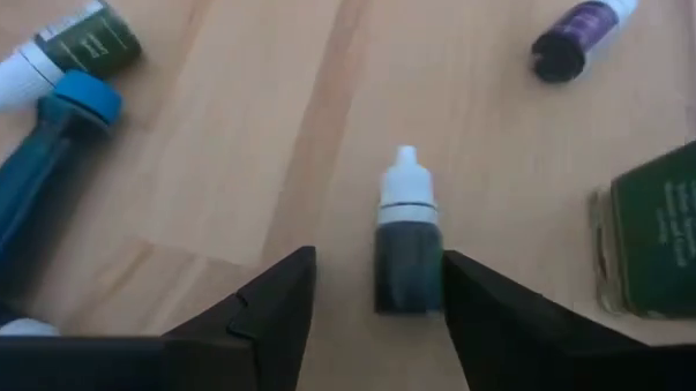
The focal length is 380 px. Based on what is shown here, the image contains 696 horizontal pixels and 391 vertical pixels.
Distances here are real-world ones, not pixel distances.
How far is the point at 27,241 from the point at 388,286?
99 millimetres

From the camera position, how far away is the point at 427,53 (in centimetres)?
13.6

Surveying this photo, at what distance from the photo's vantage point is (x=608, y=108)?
0.133 meters

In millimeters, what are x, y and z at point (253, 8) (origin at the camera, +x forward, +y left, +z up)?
(139, 35, 69)

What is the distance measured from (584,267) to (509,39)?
0.085 metres

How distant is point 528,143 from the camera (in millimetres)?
127

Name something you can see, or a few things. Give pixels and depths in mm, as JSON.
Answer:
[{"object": "blue tube", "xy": [40, 179], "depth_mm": 102}, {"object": "white cap", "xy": [408, 189], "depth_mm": 105}, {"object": "purple bottle", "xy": [577, 36], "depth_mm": 120}]

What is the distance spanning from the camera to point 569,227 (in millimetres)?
119

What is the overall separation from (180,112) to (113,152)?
0.080ft

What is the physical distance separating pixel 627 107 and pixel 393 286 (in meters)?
0.111

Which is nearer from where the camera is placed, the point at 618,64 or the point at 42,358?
the point at 42,358

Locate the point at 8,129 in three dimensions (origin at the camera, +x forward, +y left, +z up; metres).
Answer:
(0.120, 0.109, 0.021)

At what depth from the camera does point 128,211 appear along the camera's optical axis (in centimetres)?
11.4

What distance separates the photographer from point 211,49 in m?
0.132

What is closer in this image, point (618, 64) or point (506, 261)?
point (506, 261)

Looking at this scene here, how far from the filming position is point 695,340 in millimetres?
109

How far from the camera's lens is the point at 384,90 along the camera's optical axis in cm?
13.0
